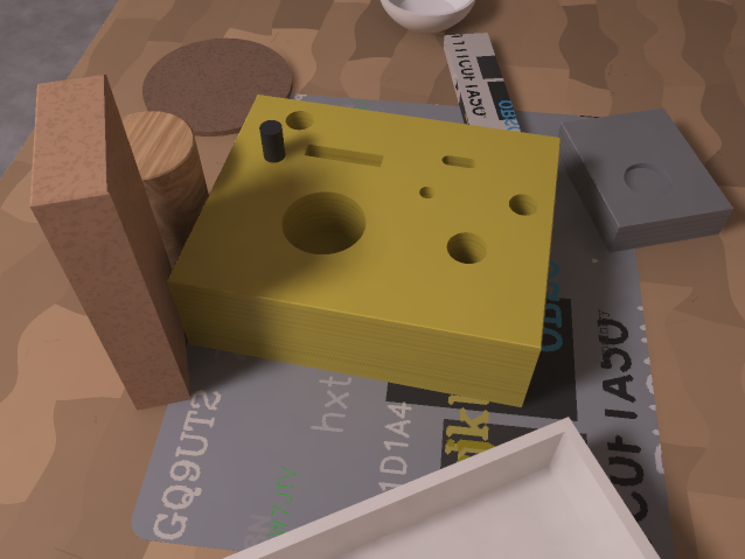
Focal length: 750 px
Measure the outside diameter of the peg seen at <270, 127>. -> 1.1cm
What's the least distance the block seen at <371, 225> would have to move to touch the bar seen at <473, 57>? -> 2.9cm
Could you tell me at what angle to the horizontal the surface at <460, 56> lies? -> 0 degrees
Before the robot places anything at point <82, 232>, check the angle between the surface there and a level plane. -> 90 degrees
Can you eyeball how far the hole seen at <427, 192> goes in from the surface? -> 0.6cm
